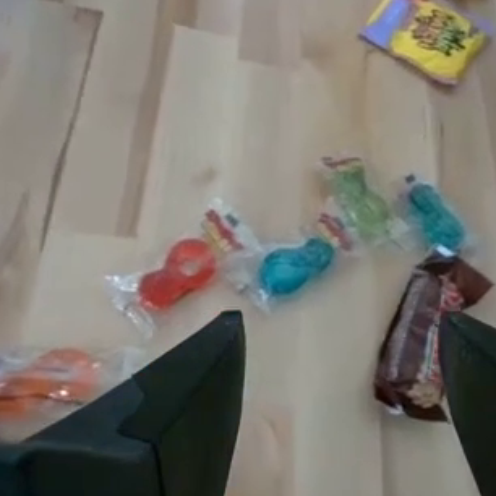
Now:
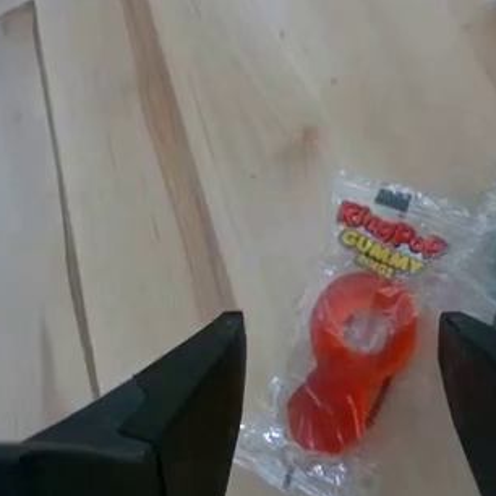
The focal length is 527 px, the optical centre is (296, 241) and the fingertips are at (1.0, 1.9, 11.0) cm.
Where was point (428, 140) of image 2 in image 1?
[260, 204]
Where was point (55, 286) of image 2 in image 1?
[44, 173]
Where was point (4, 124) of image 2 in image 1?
[51, 70]
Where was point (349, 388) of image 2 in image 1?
[172, 284]
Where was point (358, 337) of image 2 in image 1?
[187, 266]
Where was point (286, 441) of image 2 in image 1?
[133, 293]
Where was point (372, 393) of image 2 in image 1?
[180, 290]
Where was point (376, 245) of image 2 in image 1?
[215, 233]
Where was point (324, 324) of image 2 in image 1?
[176, 255]
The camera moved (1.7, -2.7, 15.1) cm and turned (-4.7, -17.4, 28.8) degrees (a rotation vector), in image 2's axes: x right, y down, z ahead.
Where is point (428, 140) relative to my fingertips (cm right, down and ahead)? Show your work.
Same point in image 1: (260, 204)
Lens distortion: small
With the camera's turn undone = (260, 204) rotated by (4.7, 17.4, -28.8) degrees = (391, 143)
Disparity in x = 391 - 428 = -37 px
Pixels from centre = 391 - 296 = 95 px
Depth = (focal length × move right - pixels from centre × move ahead) / disparity = (527 × 1.7 - 95 × 15.1) / (-37) = (895.9 - 1434.5) / (-37) = -538.6 / (-37) = 14.6 cm
Right of the camera = (x - centre x) × depth / focal length = (428 - 296) × 14.6 / 527 = 3.7 cm
Down from the camera = (y - centre y) × depth / focal length = (140 - 241) × 14.6 / 527 = -2.8 cm
Offset = (right, down, depth) - fingertips = (3.7, -2.8, 14.6) - (1.0, 1.9, 11.0) = (2.7, -4.7, 3.6) cm
Would the fingertips close on that exact spot? no
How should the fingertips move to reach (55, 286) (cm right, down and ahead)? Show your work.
Same point in image 1: (44, 173)
Lens distortion: small
With the camera's turn undone = (44, 173) rotated by (4.7, 17.4, -28.8) degrees = (203, 220)
Disparity in x = 203 - 55 = 148 px
Pixels from centre = 203 - 296 = -93 px
Depth = (focal length × move right - pixels from centre × move ahead) / disparity = (527 × 1.7 - (-93) × 15.1) / 148 = (895.9 - (-1404.3)) / 148 = 2300.2 / 148 = 15.5 cm
Right of the camera = (x - centre x) × depth / focal length = (55 - 296) × 15.5 / 527 = -7.1 cm
Down from the camera = (y - centre y) × depth / focal length = (286 - 241) × 15.5 / 527 = 1.3 cm
Offset = (right, down, depth) - fingertips = (-7.1, 1.3, 15.5) - (1.0, 1.9, 11.0) = (-8.1, -0.6, 4.5) cm
Would the fingertips close on that exact spot? no
